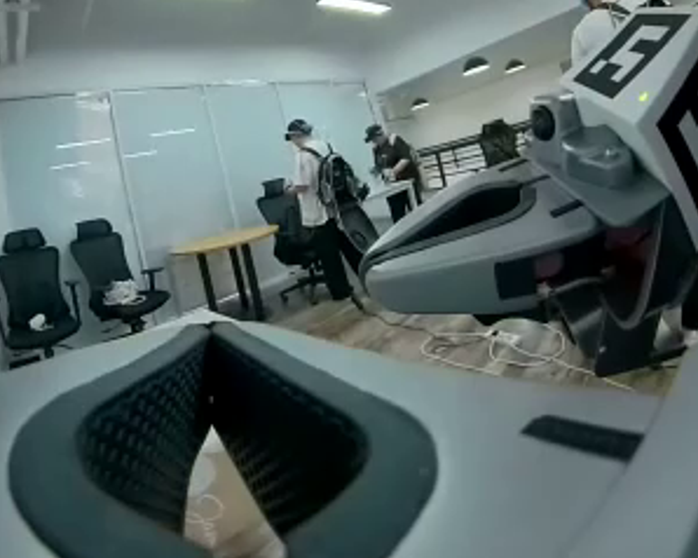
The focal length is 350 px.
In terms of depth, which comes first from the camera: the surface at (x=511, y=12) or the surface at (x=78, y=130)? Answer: The surface at (x=78, y=130)
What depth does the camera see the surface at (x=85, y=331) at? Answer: 8.0 feet
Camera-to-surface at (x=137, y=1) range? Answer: 7.5 feet
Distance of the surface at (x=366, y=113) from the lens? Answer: 17.1 feet
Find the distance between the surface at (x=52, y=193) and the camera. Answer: 6.9 feet
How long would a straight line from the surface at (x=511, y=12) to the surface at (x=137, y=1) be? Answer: 15.3 feet
